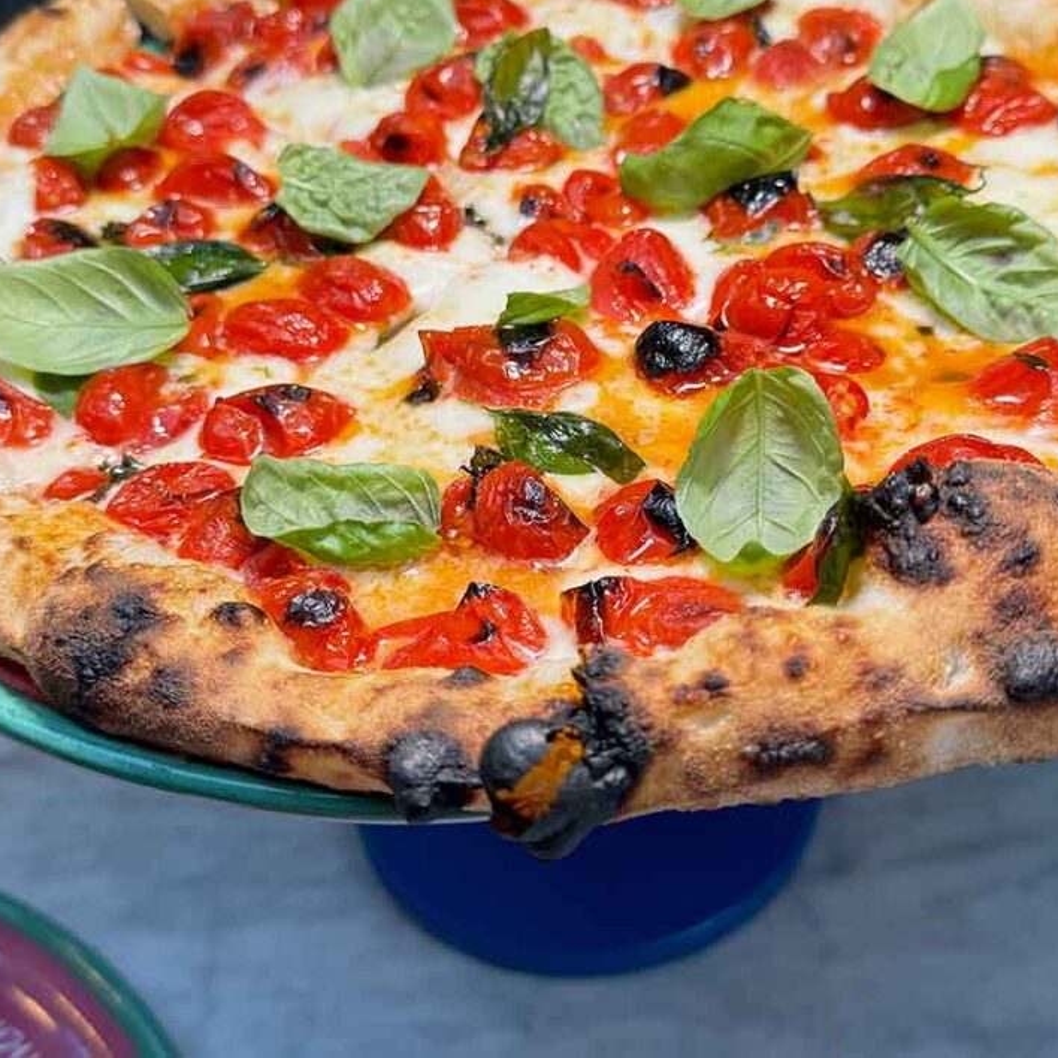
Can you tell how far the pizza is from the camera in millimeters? 487 millimeters
